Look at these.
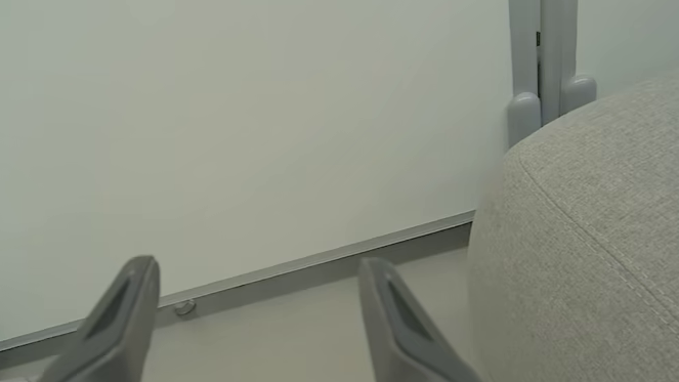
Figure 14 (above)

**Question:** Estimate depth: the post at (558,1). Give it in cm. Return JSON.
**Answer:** {"value_cm": 65.4}

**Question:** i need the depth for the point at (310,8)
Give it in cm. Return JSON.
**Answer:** {"value_cm": 60.2}

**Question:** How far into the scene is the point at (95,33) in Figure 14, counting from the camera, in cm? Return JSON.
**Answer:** {"value_cm": 56.3}

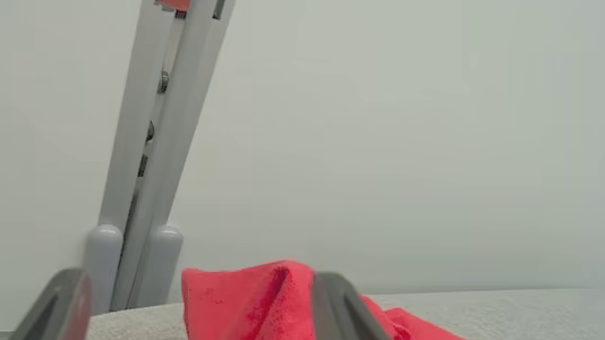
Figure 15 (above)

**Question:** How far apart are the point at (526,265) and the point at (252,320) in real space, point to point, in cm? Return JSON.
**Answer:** {"value_cm": 85.0}

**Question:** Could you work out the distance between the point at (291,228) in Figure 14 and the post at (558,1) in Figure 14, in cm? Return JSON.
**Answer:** {"value_cm": 43.2}

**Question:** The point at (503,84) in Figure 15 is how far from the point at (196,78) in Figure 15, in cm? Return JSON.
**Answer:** {"value_cm": 37.5}

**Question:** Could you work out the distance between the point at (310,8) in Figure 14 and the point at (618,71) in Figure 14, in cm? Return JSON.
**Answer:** {"value_cm": 39.7}

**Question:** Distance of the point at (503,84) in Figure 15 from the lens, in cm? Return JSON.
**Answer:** {"value_cm": 72.1}

